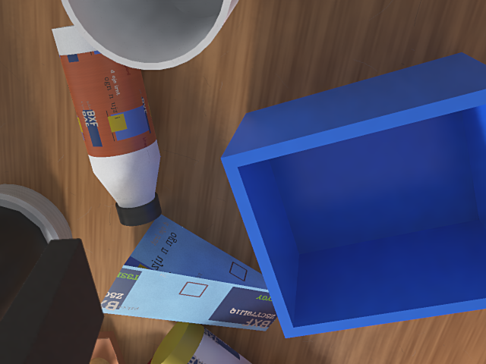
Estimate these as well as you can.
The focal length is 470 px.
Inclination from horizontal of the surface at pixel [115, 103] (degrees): 31°
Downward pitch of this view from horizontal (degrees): 65°
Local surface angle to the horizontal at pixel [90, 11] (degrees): 83°
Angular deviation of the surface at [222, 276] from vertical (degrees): 0°
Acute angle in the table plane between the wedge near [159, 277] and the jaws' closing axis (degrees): 34°
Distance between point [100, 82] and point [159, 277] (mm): 129 millimeters
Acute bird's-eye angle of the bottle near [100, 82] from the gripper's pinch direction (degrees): 84°
